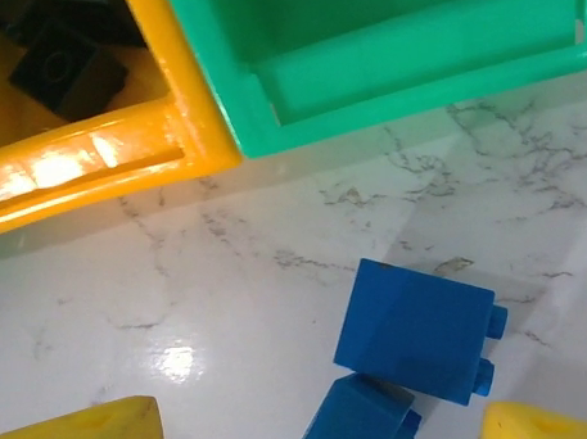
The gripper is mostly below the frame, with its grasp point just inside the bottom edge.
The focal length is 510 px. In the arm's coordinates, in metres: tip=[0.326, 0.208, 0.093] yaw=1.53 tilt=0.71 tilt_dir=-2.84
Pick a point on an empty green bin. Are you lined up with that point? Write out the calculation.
Empty green bin: at (423, 60)
Where the gripper would land, going straight down: (359, 407)
Error right in the image ≈ 0.019 m
Error up in the image ≈ 0.095 m
Image right, in the arm's axes = (cos(yaw), sin(yaw)) = (cos(1.53), sin(1.53)) = (0.041, 0.999)
Image up, in the arm's axes = (-sin(yaw), cos(yaw)) = (-0.999, 0.041)
Move = error right · image right + error up · image up = 0.019 · (0.041, 0.999) + 0.095 · (-0.999, 0.041) = (-0.094, 0.023) m
New position = tip + move = (0.326, 0.208) + (-0.094, 0.023) = (0.232, 0.231) m
Length of the move = √((-0.094)² + 0.023²) = 0.097 m
Lined up (within 0.02 m)? 0.097 ≥ 0.02, so no
